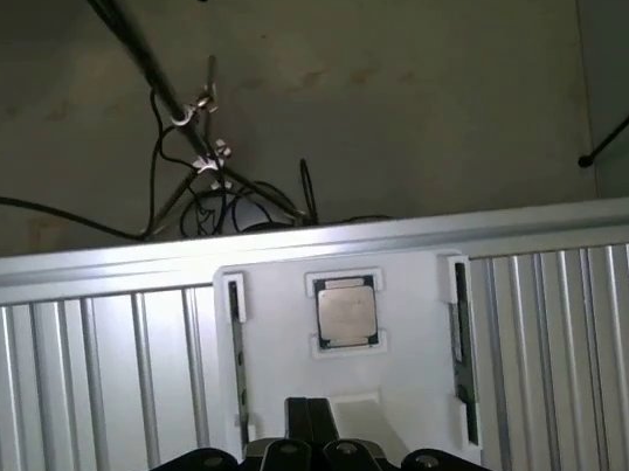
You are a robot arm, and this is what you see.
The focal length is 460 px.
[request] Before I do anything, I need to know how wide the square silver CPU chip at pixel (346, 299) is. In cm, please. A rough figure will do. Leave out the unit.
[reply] 4
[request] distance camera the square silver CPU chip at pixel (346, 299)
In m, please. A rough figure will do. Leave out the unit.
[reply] 0.34
